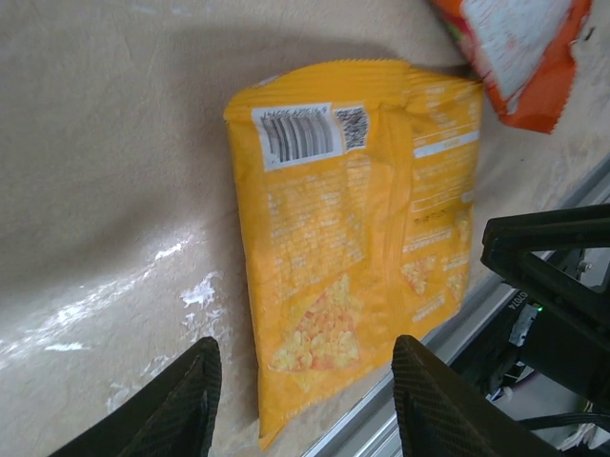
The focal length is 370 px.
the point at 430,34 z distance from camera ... 15.5 centimeters
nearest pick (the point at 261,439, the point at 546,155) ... the point at 261,439
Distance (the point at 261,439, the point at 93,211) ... 11.5 centimeters
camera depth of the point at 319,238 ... 13.1 centimeters
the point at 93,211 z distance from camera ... 10.3 centimeters
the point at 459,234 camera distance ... 17.9 centimeters
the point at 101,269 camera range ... 10.9 centimeters
